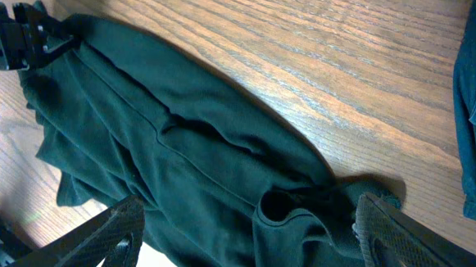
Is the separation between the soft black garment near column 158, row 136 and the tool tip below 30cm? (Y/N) Y.
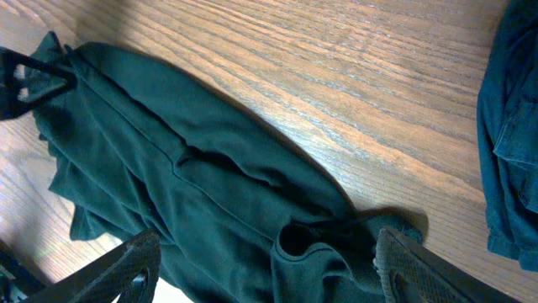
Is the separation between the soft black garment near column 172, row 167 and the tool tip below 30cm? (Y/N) Y.
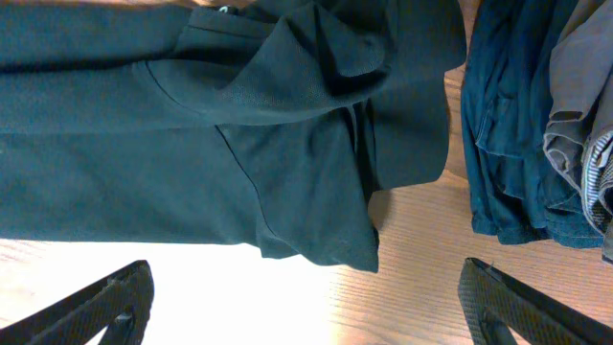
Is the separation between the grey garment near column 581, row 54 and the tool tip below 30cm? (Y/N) Y.
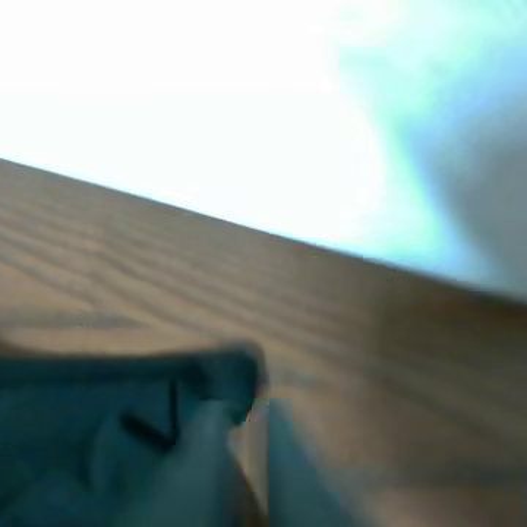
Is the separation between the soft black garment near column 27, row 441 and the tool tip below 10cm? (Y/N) N.
